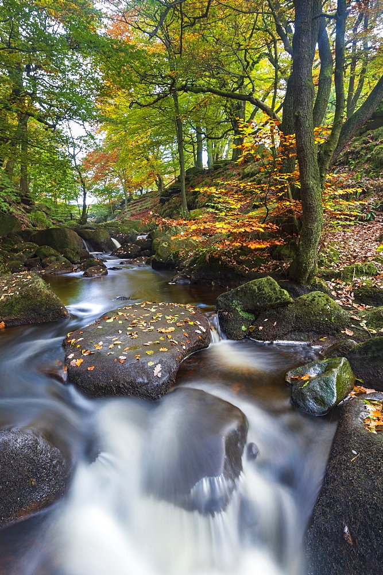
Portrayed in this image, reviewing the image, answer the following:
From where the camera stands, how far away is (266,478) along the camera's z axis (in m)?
2.82

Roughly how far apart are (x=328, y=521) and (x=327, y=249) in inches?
228

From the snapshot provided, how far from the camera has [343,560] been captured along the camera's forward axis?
6.06 feet

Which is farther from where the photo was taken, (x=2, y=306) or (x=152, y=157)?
(x=152, y=157)

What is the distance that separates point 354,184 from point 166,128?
9210mm

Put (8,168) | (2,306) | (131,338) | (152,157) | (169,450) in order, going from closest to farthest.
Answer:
(169,450) → (131,338) → (2,306) → (8,168) → (152,157)

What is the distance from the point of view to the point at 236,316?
5477mm

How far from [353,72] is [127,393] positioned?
36.8 ft

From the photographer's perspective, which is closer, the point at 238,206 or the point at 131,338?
the point at 131,338

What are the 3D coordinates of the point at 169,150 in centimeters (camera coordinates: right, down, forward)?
(-169, -1054, 2067)

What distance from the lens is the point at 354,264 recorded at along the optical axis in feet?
19.8

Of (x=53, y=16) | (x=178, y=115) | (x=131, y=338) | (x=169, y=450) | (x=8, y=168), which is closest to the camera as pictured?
(x=169, y=450)

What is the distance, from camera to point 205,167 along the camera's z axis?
842 inches

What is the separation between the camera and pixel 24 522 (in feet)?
7.49

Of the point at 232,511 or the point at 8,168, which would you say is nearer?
the point at 232,511

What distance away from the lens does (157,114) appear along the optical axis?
39.6 ft

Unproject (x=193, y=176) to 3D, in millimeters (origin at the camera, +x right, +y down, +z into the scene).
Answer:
(160, -7681, 18578)

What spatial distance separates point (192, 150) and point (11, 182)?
14412 millimetres

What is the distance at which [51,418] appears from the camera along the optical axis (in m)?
3.17

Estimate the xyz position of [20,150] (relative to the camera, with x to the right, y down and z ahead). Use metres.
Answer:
(-5.80, -4.63, 9.09)

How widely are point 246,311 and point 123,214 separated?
74.2 ft

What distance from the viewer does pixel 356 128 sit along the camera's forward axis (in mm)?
5715

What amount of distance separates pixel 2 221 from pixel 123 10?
374 inches
